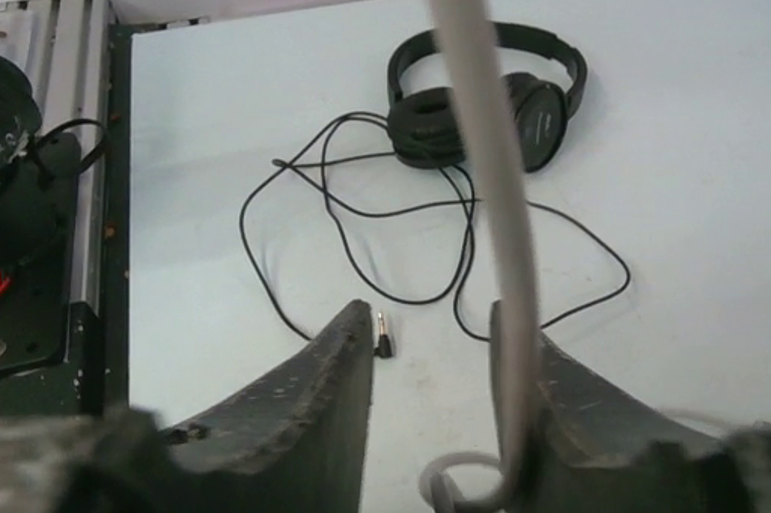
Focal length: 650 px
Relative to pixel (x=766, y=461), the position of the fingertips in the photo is higher.
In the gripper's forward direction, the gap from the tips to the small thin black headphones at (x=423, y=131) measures 10 inches.
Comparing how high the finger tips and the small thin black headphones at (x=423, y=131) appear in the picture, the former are lower.
